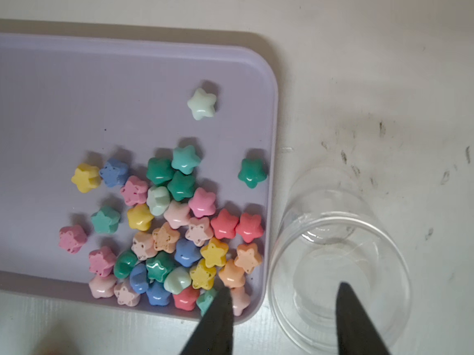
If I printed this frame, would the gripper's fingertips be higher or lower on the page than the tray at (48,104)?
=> The gripper's fingertips are lower in the frame.
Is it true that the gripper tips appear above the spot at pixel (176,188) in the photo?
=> No.
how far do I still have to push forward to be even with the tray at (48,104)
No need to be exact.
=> Still 18 cm.
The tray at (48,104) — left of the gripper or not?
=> Yes.
